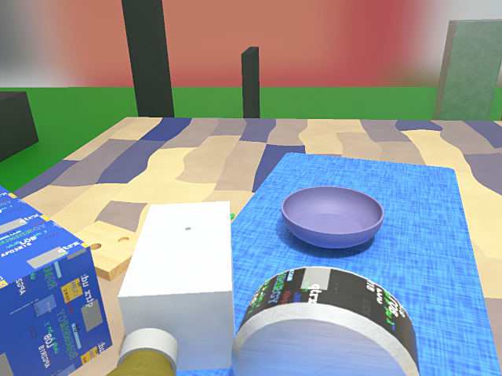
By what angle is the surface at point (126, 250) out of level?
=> Approx. 0 degrees
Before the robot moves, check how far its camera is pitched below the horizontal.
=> Approx. 25 degrees
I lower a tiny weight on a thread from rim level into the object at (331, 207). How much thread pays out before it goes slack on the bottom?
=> Approx. 22 millimetres
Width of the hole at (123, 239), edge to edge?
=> Approx. 10 millimetres
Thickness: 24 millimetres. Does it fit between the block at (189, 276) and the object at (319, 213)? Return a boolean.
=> True
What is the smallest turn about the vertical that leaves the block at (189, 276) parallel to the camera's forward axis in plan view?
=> Approx. 3 degrees
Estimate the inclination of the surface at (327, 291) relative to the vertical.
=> Approx. 88 degrees
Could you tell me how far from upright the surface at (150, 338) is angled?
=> Approx. 80 degrees
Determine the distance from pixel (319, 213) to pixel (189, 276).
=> Approx. 198 millimetres
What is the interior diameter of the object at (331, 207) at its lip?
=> Approx. 86 millimetres
